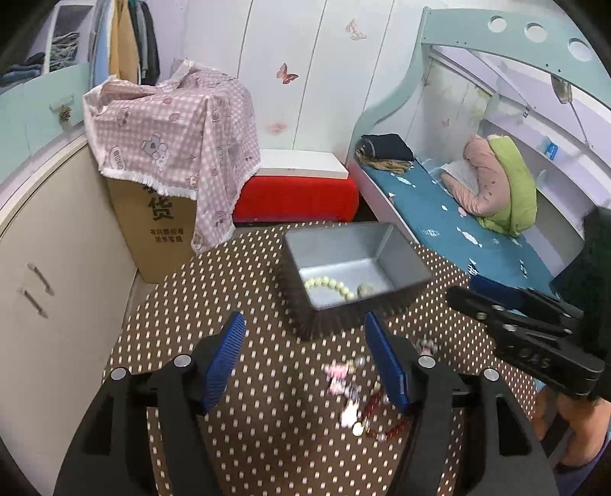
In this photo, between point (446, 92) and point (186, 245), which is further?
point (446, 92)

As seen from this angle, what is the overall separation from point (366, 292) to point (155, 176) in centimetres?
69.2

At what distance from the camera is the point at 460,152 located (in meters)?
1.591

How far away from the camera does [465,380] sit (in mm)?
63

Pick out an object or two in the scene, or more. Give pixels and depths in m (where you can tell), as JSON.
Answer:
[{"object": "pale green jade pendant", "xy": [366, 289]}, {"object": "pale green bead bracelet", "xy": [328, 285]}, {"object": "grey metal tin", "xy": [401, 263], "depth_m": 0.280}, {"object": "dark red bead string", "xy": [385, 427]}, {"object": "brown dotted round table", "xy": [248, 274], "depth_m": 0.280}]

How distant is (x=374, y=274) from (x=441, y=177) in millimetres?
1480

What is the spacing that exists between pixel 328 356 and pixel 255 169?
112.3 centimetres

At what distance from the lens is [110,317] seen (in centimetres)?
69.5

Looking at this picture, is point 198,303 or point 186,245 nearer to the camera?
point 198,303

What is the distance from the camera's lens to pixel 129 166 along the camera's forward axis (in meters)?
0.569

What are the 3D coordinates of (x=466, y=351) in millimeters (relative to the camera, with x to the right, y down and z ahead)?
(211, 125, 240)

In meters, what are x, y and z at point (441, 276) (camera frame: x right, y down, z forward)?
(0.215, 0.033, 0.332)

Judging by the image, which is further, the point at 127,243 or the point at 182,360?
the point at 127,243

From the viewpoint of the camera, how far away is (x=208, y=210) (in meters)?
0.670

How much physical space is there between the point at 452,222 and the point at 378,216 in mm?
414

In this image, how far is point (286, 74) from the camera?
42.03 inches

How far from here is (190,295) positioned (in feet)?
0.801

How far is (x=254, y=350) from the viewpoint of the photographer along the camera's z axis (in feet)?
0.705
